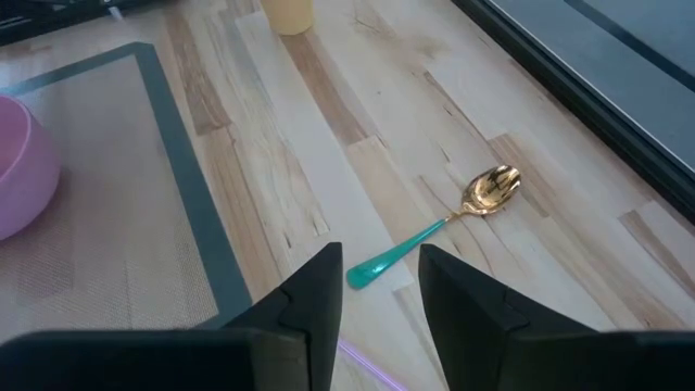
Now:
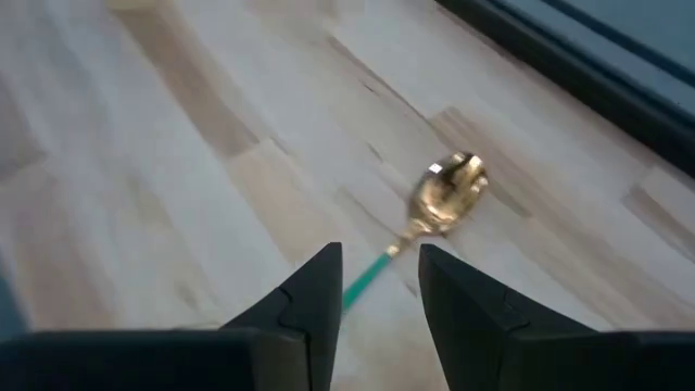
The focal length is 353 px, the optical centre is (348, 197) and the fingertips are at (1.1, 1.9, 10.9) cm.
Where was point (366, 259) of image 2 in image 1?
[430, 221]
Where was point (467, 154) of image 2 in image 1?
[509, 166]
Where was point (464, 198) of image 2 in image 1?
[502, 194]
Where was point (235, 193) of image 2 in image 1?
[349, 167]
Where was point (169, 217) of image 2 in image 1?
[304, 174]
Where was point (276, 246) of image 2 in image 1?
[371, 203]
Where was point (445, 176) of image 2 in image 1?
[492, 177]
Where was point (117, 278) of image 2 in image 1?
[271, 205]
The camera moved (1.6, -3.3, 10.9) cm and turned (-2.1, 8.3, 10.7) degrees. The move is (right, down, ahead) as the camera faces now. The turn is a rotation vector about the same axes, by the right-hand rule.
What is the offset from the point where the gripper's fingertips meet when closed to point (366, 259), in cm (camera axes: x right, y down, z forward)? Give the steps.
In image 1: (430, 221)
Lens distortion: small
Without the rotation = (430, 221) rotated by (2.1, -8.3, -10.7) degrees = (379, 197)
Disparity in y = 197 - 259 = -62 px
Pixels from centre = 197 - 197 = 0 px
Depth = (focal length * move down - pixels from centre * move ahead) / disparity = (353 * (-3.3) - 0 * 10.9) / (-62) = (-1164.9 - 0) / (-62) = -1164.9 / (-62) = 18.8 cm
Right of the camera = (x - centre x) * depth / focal length = (366 - 348) * 18.8 / 353 = 1.0 cm
Down from the camera = (y - centre y) * depth / focal length = (259 - 197) * 18.8 / 353 = 3.3 cm
Offset = (right, down, depth) - fingertips = (1.0, 3.3, 18.8) - (1.1, 1.9, 10.9) = (-0.1, 1.4, 7.9) cm
Between the fingers? no
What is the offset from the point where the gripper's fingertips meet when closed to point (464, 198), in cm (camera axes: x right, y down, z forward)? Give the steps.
In image 1: (502, 194)
Lens distortion: small
Without the rotation = (502, 194) rotated by (2.1, -8.3, -10.7) degrees = (441, 159)
Disparity in y = 159 - 198 = -39 px
Pixels from centre = 159 - 197 = -38 px
Depth = (focal length * move down - pixels from centre * move ahead) / disparity = (353 * (-3.3) - (-38) * 10.9) / (-39) = (-1164.9 - (-414.2)) / (-39) = -750.7 / (-39) = 19.2 cm
Right of the camera = (x - centre x) * depth / focal length = (464 - 348) * 19.2 / 353 = 6.3 cm
Down from the camera = (y - centre y) * depth / focal length = (198 - 197) * 19.2 / 353 = 0.1 cm
Offset = (right, down, depth) - fingertips = (6.3, 0.1, 19.2) - (1.1, 1.9, 10.9) = (5.2, -1.8, 8.3) cm
Between the fingers? no
